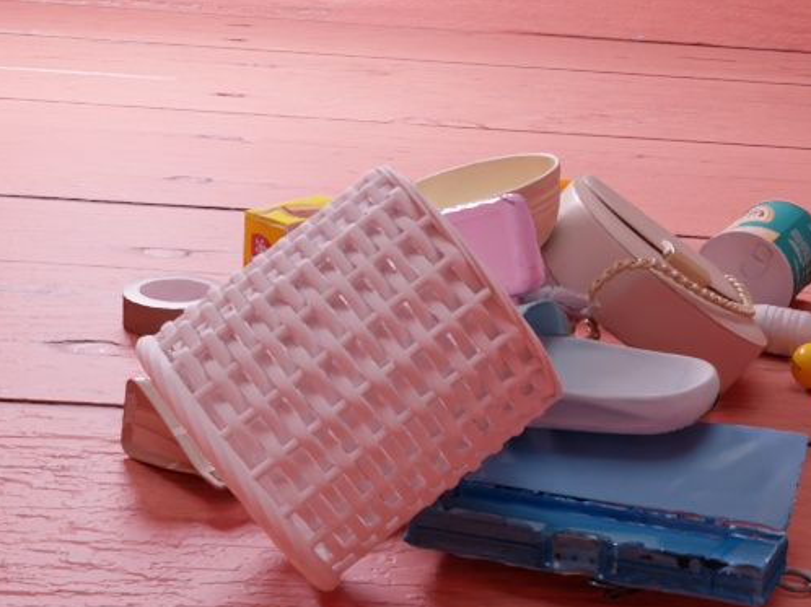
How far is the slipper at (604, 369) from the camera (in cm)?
104.7
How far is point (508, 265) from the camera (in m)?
1.099
